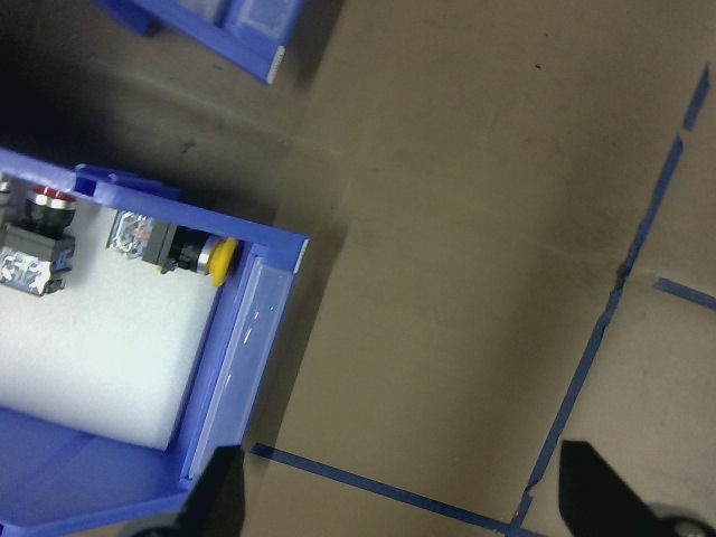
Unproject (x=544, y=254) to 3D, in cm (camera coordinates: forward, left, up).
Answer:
(41.1, -14.4, 1.0)

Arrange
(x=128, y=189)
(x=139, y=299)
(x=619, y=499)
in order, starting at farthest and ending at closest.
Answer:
1. (x=139, y=299)
2. (x=128, y=189)
3. (x=619, y=499)

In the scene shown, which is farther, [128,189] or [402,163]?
[402,163]

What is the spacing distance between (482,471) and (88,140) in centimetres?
40.5

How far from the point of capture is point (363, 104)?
39.1 centimetres

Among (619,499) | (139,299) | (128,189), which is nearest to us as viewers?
(619,499)

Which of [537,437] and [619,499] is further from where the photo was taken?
[537,437]

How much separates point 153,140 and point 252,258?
0.444 ft

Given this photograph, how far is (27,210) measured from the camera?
337 millimetres

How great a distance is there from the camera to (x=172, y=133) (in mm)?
388

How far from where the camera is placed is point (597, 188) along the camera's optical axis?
0.41 metres

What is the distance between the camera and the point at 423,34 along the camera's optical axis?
0.39 m

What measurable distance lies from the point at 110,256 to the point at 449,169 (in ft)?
0.85

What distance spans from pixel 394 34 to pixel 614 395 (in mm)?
338

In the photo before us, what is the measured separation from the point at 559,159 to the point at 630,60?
0.09 metres

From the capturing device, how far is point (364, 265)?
0.41 m

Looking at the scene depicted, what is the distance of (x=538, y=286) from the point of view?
1.357 feet

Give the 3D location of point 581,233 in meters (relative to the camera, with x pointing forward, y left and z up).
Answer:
(0.410, -0.173, 0.027)

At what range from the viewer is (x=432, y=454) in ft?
1.40

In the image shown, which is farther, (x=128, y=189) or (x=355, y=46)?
(x=355, y=46)

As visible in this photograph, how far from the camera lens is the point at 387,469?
0.43m

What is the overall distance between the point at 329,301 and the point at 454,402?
13.2cm

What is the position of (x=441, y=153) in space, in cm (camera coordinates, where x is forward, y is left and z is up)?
(39.8, -6.1, 8.8)
